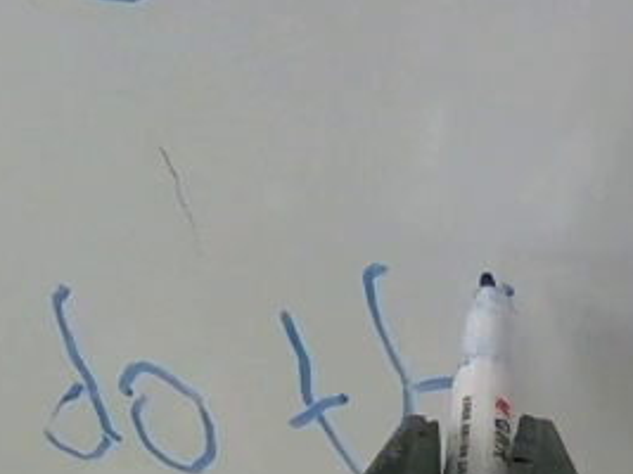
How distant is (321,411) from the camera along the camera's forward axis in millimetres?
237

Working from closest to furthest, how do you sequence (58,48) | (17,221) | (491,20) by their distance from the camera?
1. (491,20)
2. (58,48)
3. (17,221)

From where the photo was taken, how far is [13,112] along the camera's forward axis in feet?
0.75

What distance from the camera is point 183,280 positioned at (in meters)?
0.23

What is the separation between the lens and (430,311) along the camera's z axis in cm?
21.4

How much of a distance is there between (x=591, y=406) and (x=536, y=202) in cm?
4.8

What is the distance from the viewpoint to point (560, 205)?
0.632 ft

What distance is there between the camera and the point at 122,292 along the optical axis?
0.791ft

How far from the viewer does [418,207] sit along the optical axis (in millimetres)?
205

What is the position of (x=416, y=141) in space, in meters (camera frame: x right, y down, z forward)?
(0.020, -0.018, 0.199)

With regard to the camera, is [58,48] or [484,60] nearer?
[484,60]

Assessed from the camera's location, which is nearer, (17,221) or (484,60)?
(484,60)

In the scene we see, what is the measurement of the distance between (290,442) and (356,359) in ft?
0.10

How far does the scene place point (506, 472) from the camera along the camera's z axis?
12.2 centimetres

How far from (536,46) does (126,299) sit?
112mm

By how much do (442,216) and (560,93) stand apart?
3.5 cm

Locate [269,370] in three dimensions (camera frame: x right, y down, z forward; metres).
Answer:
(-0.010, 0.031, 0.236)

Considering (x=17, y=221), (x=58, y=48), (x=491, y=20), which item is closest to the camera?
(x=491, y=20)

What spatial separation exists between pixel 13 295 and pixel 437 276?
103mm

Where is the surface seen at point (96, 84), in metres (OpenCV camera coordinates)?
(-0.042, -0.030, 0.220)

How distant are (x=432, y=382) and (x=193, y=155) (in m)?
0.07

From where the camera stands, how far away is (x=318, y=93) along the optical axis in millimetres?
202
